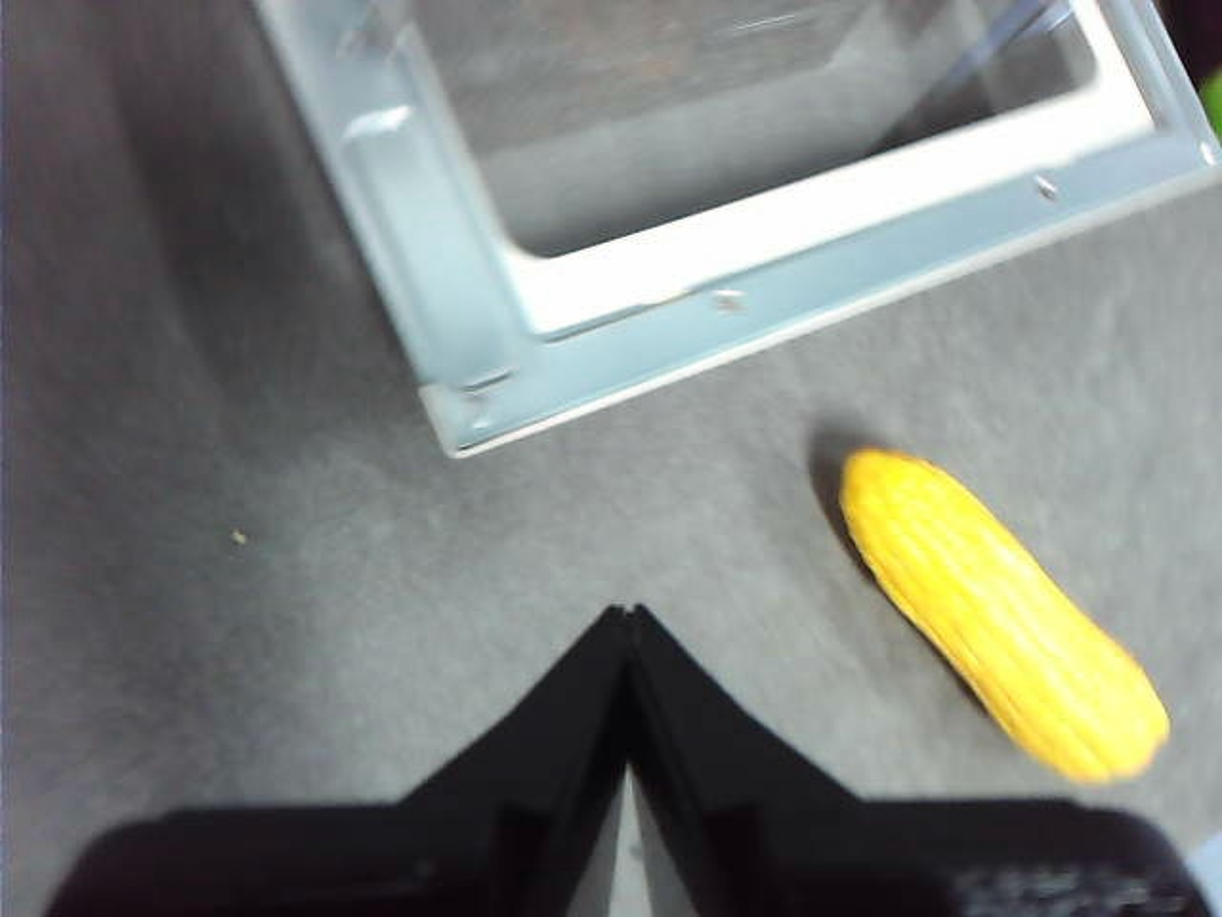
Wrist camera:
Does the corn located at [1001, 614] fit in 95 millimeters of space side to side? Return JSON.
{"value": true}
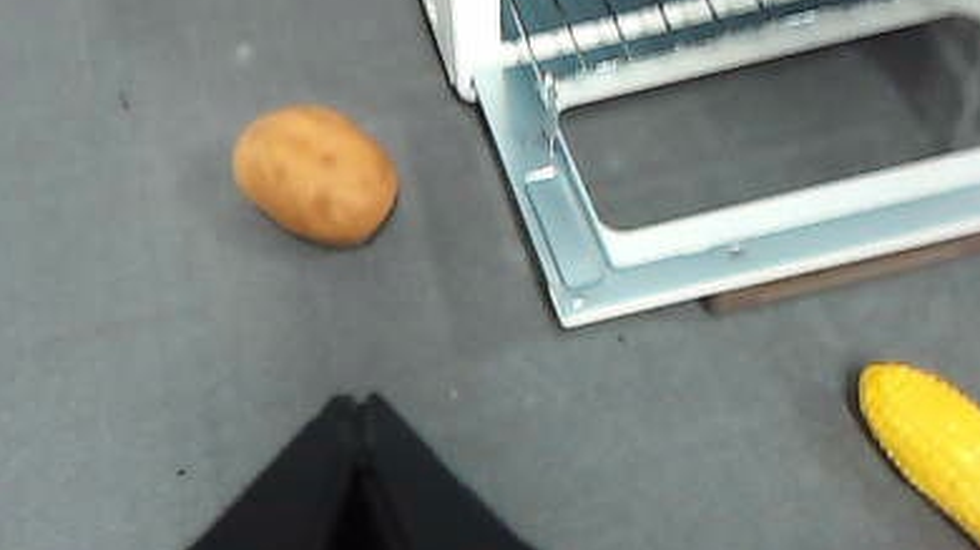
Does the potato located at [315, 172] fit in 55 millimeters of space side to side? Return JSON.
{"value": false}
